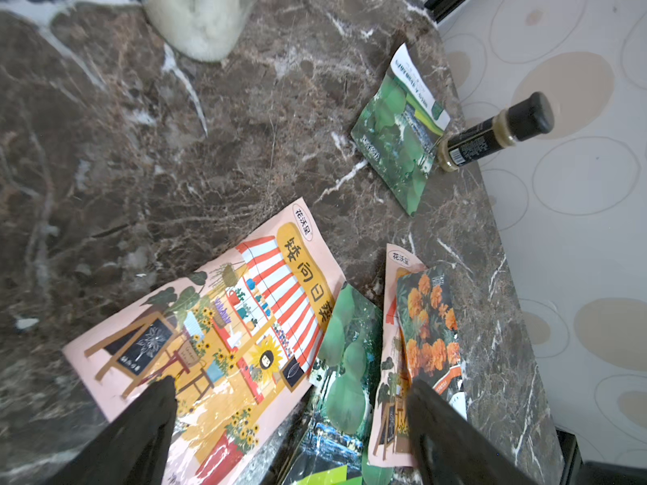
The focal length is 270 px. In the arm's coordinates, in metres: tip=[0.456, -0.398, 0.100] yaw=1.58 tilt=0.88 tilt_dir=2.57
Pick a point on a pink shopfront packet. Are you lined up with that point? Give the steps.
Pink shopfront packet: pixel (223, 336)
Going straight down, the gripper lands at: (212, 362)
Error right in the picture ≈ 0.005 m
Error up in the picture ≈ 0.014 m
Picture right, in the arm's axes = (cos(yaw), sin(yaw)) = (cos(1.58), sin(1.58)) = (-0.009, 1.000)
Picture up, in the arm's axes = (-sin(yaw), cos(yaw)) = (-1.000, -0.009)
Move = error right × picture right + error up × picture up = 0.005 × (-0.009, 1.000) + 0.014 × (-1.000, -0.009) = (-0.014, 0.005) m
Target = tip + move = (0.456, -0.398) + (-0.014, 0.005) = (0.442, -0.393) m
Distance to move = √((-0.014)² + 0.005²) = 0.015 m
Lined up (within 0.02 m)? 0.015 < 0.02, so yes
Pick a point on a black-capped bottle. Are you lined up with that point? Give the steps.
Black-capped bottle: pixel (491, 134)
Going straight down, the gripper lands at: (212, 362)
Error right in the picture ≈ 0.280 m
Error up in the picture ≈ 0.205 m
Picture right, in the arm's axes = (cos(yaw), sin(yaw)) = (cos(1.58), sin(1.58)) = (-0.009, 1.000)
Picture up, in the arm's axes = (-sin(yaw), cos(yaw)) = (-1.000, -0.009)
Move = error right × picture right + error up × picture up = 0.280 × (-0.009, 1.000) + 0.205 × (-1.000, -0.009) = (-0.208, 0.278) m
Target = tip + move = (0.456, -0.398) + (-0.208, 0.278) = (0.248, -0.120) m
Distance to move = √((-0.208)² + 0.278²) = 0.347 m
Lined up (within 0.02 m)? 0.347 ≥ 0.02, so no
